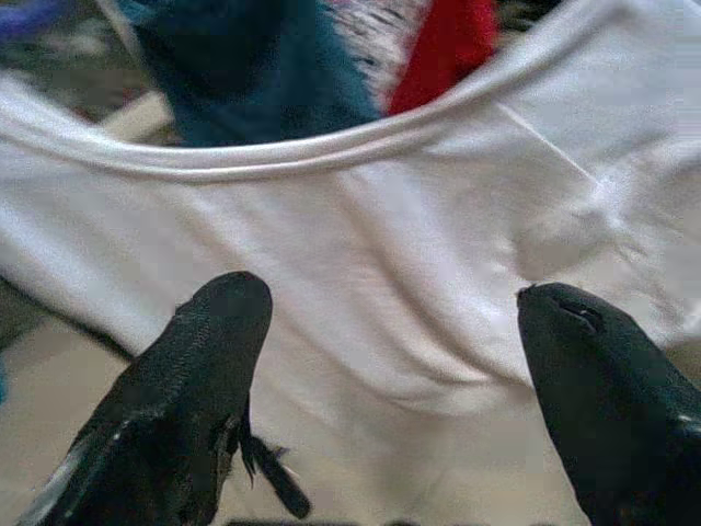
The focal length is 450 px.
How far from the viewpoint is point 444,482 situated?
83.9cm

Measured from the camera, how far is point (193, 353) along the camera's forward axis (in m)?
0.068

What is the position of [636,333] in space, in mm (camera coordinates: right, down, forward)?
(46, 12, 73)

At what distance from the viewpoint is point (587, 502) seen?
0.074 meters

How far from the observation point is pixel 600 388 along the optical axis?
7.0 cm

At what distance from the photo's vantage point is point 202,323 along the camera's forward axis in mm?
77

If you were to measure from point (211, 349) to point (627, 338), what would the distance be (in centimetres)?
6.6

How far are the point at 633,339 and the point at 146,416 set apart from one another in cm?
7.5

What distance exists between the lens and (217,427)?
6.9 cm

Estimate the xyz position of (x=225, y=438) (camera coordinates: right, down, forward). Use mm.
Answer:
(-19, 27, 68)

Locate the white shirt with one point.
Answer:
(362, 285)

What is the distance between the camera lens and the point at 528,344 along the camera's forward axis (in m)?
0.097

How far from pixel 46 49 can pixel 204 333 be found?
3.468 feet

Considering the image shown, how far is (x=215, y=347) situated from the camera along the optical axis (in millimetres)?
72

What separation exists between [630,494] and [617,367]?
18 mm
